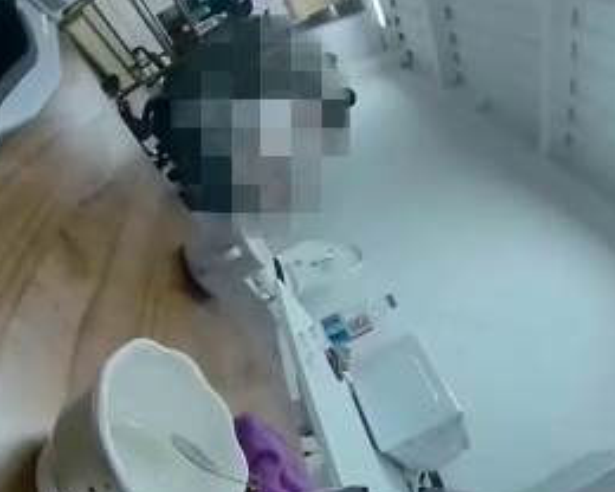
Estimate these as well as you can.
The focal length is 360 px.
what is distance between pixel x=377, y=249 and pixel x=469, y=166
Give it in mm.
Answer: 983 mm
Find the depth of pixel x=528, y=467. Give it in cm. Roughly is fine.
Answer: 108 cm
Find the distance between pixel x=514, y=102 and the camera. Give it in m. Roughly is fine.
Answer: 2.63 m
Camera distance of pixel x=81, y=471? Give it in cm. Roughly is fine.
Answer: 13 cm
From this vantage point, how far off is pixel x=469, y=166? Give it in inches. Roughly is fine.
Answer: 97 in
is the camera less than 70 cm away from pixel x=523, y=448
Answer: no
